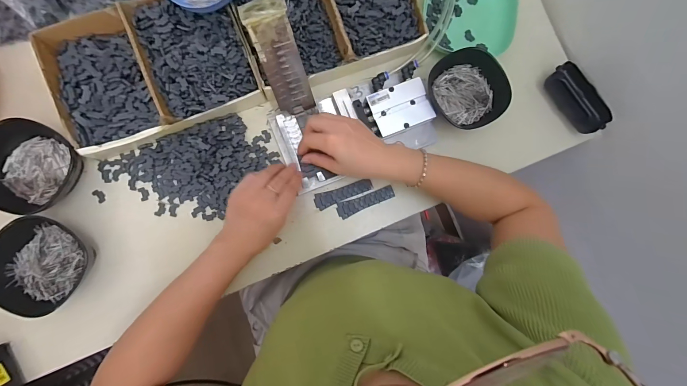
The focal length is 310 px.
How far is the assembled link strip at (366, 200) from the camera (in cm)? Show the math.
Endpoints: (337, 213), (392, 188)
Real size ≈ 8.8 cm
Apparent size = √((392 − 337)² + (213 − 188)²) = 60 px
Distance = focal length × real size / apparent size = 310 × 8.8 / 60 = 45.5 cm
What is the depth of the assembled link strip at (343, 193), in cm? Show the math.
Endpoints: (314, 203), (372, 185)
Real size ≈ 8.8 cm
Apparent size = √((372 − 314)² + (203 − 185)²) = 61 px
Distance = focal length × real size / apparent size = 310 × 8.8 / 61 = 44.7 cm
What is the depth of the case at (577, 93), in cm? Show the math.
Endpoints: (555, 68), (605, 127)
Real size ≈ 11.7 cm
Apparent size = √((605 − 555)² + (127 − 68)²) = 77 px
Distance = focal length × real size / apparent size = 310 × 11.7 / 77 = 47.1 cm
